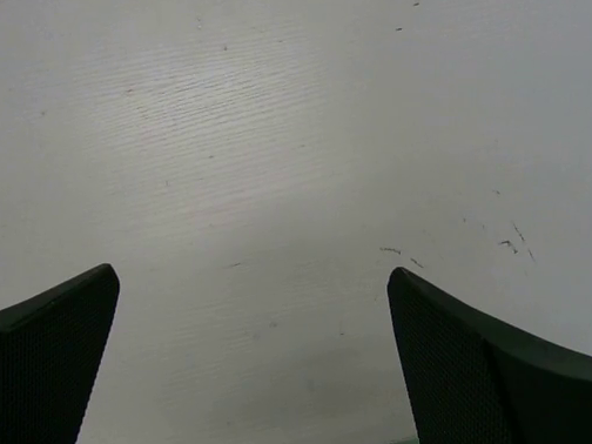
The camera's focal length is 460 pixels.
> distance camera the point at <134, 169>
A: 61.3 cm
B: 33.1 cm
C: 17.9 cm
B
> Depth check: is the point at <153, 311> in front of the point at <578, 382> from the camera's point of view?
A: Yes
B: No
B
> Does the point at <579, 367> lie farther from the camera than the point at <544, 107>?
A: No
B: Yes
A
